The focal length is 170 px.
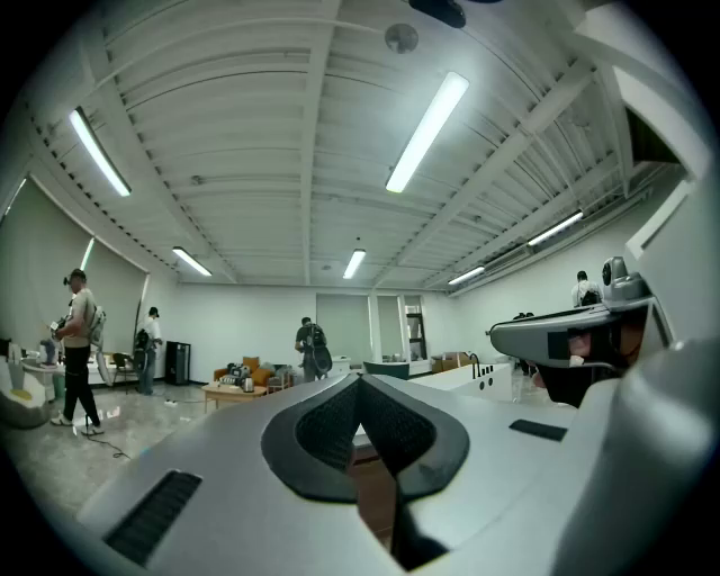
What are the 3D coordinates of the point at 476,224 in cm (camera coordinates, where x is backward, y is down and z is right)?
(-254.0, -114.3, 204.1)

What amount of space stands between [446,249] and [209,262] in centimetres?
519.6

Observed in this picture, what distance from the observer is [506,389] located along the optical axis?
1.806m

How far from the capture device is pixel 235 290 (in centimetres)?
392.8

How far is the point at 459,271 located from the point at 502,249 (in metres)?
1.254

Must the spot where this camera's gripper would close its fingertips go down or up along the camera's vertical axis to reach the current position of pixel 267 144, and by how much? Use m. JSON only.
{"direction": "up", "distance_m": 1.417}

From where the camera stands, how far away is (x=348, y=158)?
1.470 metres

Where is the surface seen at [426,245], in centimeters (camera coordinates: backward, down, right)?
(-320.9, -87.1, 133.1)

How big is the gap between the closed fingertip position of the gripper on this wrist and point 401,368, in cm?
437.3

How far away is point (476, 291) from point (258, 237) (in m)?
6.113

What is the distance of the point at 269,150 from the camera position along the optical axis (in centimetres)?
124.7

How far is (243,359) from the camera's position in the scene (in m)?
3.336

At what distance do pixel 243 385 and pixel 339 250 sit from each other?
109.36 inches

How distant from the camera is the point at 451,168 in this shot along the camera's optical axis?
61.54 inches

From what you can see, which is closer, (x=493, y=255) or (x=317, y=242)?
(x=317, y=242)

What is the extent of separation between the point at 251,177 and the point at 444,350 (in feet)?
20.763

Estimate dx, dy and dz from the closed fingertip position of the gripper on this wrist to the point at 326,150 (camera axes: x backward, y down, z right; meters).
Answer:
(-1.255, -1.412, -0.335)

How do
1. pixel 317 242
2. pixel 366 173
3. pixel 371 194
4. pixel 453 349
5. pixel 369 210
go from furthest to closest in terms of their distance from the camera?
pixel 453 349
pixel 317 242
pixel 369 210
pixel 371 194
pixel 366 173

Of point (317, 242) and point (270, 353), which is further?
point (270, 353)

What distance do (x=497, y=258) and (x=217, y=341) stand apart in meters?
7.372

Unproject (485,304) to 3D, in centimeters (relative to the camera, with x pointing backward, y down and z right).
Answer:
(-460.2, 47.4, 391.3)

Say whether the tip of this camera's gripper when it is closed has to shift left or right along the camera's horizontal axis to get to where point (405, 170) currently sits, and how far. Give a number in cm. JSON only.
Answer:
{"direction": "right", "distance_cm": 40.2}

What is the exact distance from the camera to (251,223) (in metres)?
2.227

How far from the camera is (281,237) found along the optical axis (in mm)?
2699

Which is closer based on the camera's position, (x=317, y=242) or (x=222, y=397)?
(x=222, y=397)

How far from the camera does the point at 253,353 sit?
3627mm

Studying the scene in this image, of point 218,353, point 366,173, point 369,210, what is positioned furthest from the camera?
point 218,353
